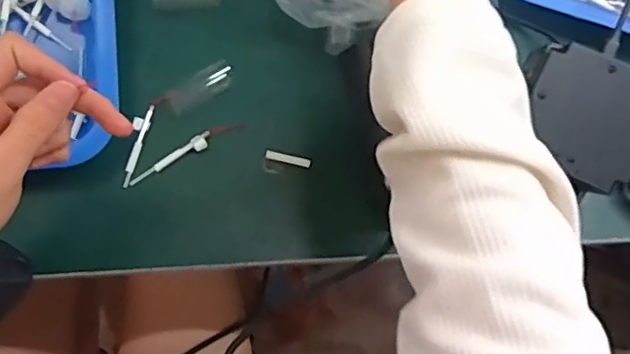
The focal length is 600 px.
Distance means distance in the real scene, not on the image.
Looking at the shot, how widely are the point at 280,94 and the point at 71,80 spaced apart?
6.80 inches

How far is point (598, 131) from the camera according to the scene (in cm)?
40.1

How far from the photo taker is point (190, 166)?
16.01 inches

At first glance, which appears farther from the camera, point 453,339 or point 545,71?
point 545,71

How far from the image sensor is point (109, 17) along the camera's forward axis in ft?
1.27

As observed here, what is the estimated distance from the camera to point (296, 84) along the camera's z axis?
421mm

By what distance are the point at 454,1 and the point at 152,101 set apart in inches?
8.47

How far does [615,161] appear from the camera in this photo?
40.0 centimetres

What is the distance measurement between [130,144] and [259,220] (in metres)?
0.10

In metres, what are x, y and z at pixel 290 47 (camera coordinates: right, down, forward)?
(-0.018, -0.093, 0.426)

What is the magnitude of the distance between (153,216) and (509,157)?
0.23 m

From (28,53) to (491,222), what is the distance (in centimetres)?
22.5

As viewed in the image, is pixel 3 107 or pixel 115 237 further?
pixel 115 237

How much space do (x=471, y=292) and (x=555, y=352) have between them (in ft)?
0.11

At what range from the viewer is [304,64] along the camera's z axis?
16.66 inches

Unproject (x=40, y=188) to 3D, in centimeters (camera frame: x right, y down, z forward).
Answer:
(-17.6, 0.8, 36.6)

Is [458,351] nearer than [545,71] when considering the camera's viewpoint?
Yes

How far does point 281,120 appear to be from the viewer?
0.42 metres

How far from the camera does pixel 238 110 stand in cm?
41.7

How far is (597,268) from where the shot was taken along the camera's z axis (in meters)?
0.83

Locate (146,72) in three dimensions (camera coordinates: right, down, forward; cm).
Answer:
(-11.8, -7.3, 40.6)
